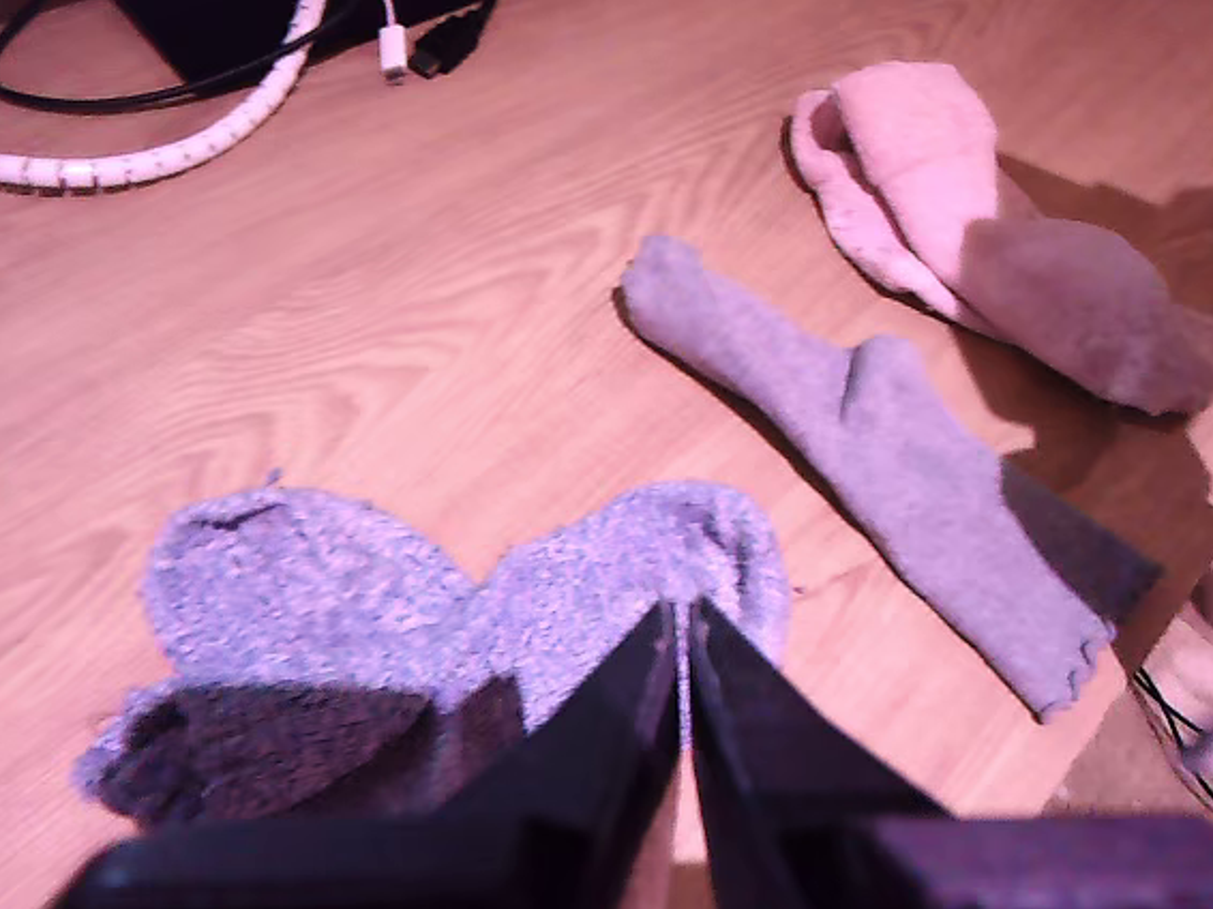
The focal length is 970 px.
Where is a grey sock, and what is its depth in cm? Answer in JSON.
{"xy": [1016, 569], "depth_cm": 36.5}
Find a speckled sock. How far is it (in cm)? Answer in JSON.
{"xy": [313, 620], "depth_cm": 30.6}
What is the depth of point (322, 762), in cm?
26.8
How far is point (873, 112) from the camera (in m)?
0.44
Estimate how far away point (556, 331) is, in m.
0.40
